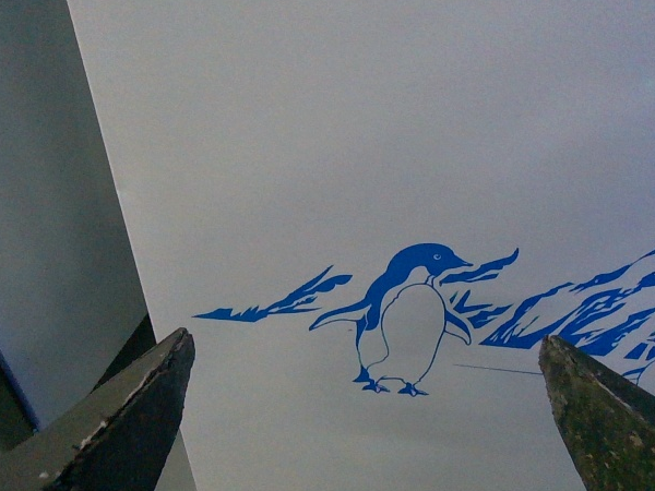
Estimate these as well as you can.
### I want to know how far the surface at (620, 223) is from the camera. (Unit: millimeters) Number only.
239

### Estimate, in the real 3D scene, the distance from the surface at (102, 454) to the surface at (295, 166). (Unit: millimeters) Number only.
189

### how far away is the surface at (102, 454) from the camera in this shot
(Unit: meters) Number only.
0.065

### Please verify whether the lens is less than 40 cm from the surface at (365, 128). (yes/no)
Yes.

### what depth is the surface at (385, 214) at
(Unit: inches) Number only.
9.7

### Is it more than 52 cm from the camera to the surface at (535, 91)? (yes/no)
No.

